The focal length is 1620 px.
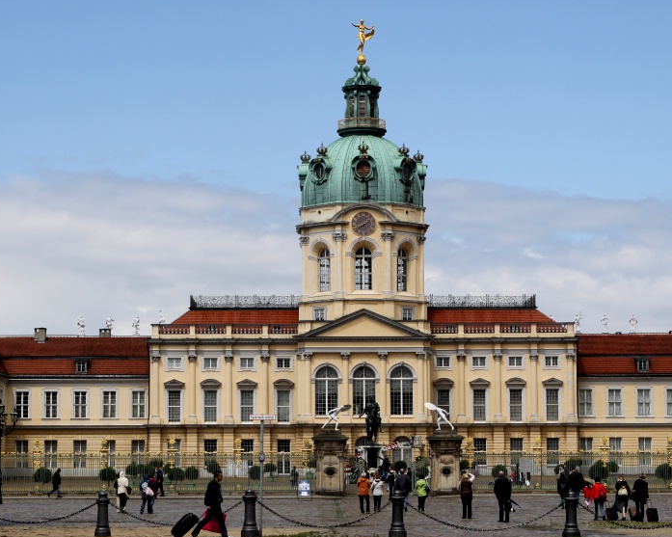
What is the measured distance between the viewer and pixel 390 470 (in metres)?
73.3

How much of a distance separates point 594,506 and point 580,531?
40.6ft

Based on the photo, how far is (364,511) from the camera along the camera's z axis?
58401mm

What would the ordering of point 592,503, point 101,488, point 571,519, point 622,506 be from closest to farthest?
point 571,519
point 622,506
point 592,503
point 101,488

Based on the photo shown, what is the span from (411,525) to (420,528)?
1526 millimetres

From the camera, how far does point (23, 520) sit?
5323 cm

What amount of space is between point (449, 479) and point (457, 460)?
0.91 m

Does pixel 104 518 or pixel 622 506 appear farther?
pixel 622 506

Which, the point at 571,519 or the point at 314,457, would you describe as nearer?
the point at 571,519

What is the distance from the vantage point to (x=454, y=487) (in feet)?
233

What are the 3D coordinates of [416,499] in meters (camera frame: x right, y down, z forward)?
(3.34, 9.54, 66.87)

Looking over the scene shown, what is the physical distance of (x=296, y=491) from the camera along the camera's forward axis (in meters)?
74.3

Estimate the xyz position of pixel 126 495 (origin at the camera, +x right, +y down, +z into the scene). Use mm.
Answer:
(-7312, 7920, 56818)

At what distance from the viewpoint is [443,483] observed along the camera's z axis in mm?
71105

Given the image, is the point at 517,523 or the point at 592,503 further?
the point at 592,503

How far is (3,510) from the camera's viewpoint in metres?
60.2

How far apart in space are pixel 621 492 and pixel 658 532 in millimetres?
6227

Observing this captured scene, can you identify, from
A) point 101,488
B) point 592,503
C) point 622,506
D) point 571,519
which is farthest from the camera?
point 101,488

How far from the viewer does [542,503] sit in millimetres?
64998

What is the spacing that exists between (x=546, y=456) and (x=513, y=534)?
113 feet

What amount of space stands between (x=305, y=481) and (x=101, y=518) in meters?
27.7

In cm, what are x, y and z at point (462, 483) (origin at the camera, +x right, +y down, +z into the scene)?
(417, 711, 5359)

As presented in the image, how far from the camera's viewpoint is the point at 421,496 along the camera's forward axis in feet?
184
